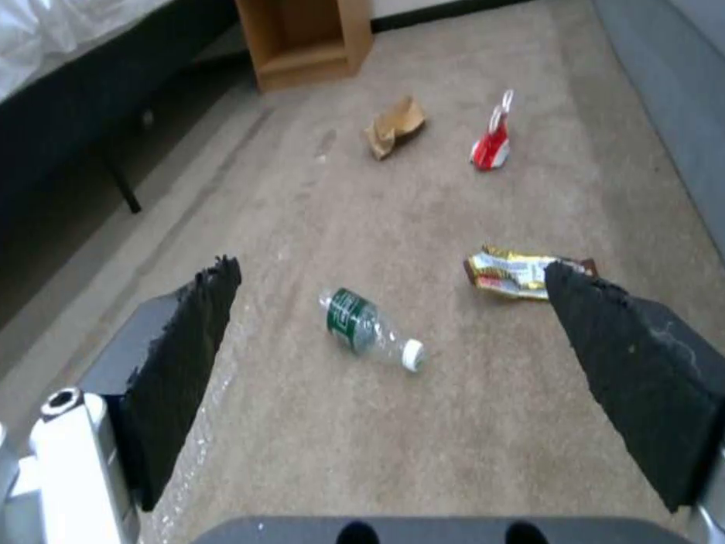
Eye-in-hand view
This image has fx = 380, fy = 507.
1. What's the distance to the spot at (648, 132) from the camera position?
approximately 0.761 metres
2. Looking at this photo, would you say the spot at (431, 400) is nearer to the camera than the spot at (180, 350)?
no
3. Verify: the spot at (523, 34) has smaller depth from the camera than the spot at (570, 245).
no
